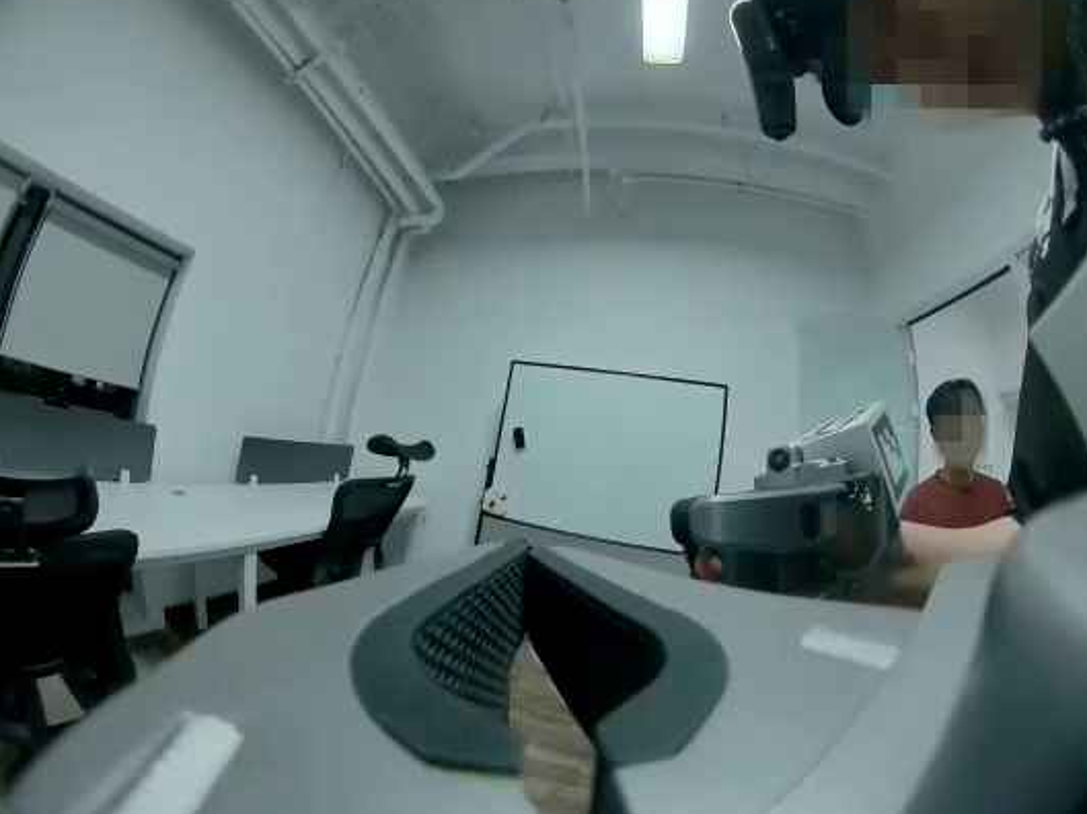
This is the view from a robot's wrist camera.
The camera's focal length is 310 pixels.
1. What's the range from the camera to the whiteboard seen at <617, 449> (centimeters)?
157.0 cm
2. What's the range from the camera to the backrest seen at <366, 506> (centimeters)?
125.9 cm
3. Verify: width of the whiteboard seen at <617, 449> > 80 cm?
yes
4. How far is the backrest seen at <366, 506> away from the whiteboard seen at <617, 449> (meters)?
1.252 m
